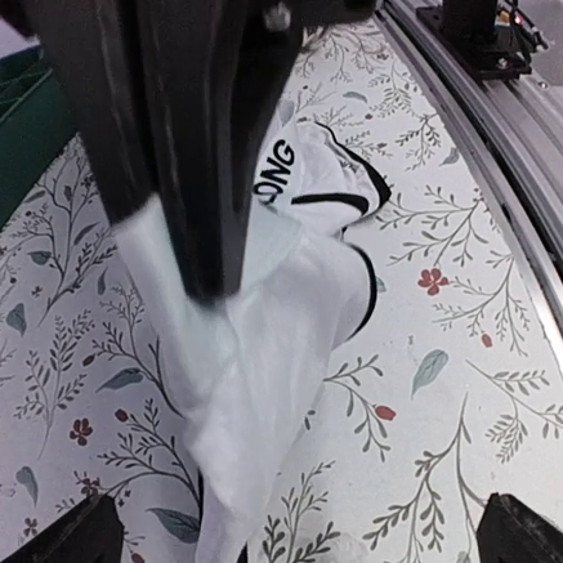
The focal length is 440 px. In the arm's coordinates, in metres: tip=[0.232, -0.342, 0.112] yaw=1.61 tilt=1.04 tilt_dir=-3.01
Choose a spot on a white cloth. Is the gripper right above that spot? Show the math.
White cloth: pixel (218, 379)
Spot straight below the gripper: (336, 543)
Gap right in the image ≈ -0.006 m
Gap up in the image ≈ 0.019 m
Image right, in the arm's axes = (cos(yaw), sin(yaw)) = (cos(1.61), sin(1.61)) = (-0.039, 0.999)
Image up, in the arm's axes = (-sin(yaw), cos(yaw)) = (-0.999, -0.039)
Move = gap right × image right + gap up × image up = -0.006 × (-0.039, 0.999) + 0.019 × (-0.999, -0.039) = (-0.019, -0.007) m
Goal = tip + move = (0.232, -0.342) + (-0.019, -0.007) = (0.213, -0.349) m
Distance to move = √((-0.019)² + (-0.007)²) = 0.02025 m
Lined up (within 0.02 m)? 0.02025 ≥ 0.02, so no
